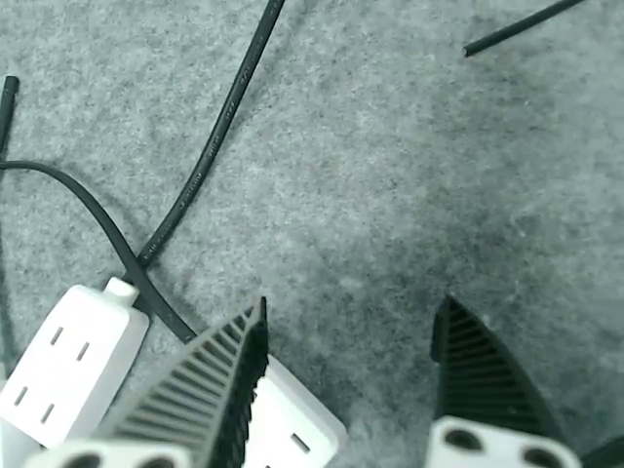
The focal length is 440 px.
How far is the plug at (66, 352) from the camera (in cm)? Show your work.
Real span ~ 3.4 cm
Edges: (35, 334), (120, 384)
Apparent span = sqrt((120 - 35)**2 + (384 - 334)**2) = 99 px
Depth = focal length * real span / apparent span = 440 * 3.4 / 99 = 15.1 cm
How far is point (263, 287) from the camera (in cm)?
16.2
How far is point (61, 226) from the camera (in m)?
0.18
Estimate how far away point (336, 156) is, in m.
0.17
